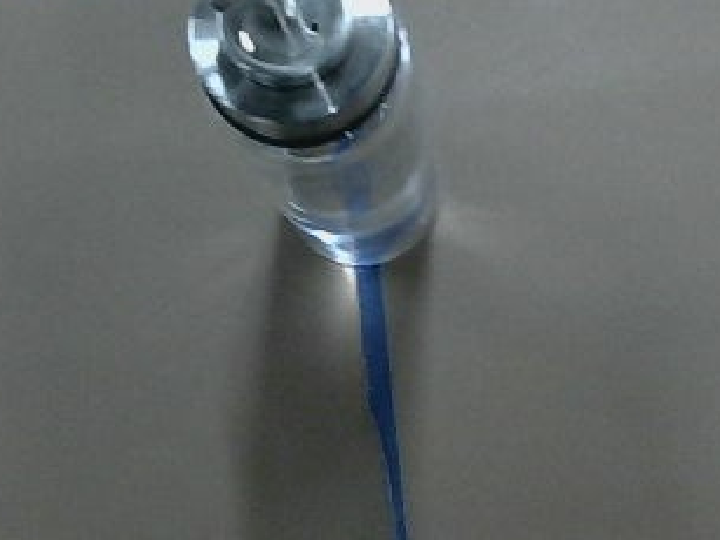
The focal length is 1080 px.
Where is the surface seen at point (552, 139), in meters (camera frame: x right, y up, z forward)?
(0.076, 0.051, 0.423)

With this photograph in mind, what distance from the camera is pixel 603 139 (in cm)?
42.1

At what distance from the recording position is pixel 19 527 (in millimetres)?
419

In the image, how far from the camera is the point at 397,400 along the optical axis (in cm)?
41.3

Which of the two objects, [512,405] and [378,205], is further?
[512,405]

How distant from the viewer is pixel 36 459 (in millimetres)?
422

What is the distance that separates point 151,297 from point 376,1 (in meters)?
0.198

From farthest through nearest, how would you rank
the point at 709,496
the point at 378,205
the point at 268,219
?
the point at 268,219
the point at 709,496
the point at 378,205

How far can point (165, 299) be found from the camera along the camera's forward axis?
0.427 m

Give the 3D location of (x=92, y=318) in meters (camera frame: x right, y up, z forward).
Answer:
(-0.104, -0.018, 0.428)

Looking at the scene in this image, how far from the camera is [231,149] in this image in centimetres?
43.3

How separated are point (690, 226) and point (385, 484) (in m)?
0.151

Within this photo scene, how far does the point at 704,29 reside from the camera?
1.390 feet

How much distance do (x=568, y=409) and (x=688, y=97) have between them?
13.1 cm

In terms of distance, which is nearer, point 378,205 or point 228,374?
point 378,205

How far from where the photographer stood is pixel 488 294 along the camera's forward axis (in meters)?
0.416

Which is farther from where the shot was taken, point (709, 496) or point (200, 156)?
point (200, 156)

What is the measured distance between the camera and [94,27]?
44.7 centimetres

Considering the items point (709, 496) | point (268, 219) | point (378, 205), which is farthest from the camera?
point (268, 219)

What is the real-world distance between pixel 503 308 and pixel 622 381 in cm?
5.1

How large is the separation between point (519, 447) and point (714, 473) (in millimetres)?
70

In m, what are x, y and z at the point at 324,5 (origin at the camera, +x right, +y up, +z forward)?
(-0.009, 0.064, 0.258)
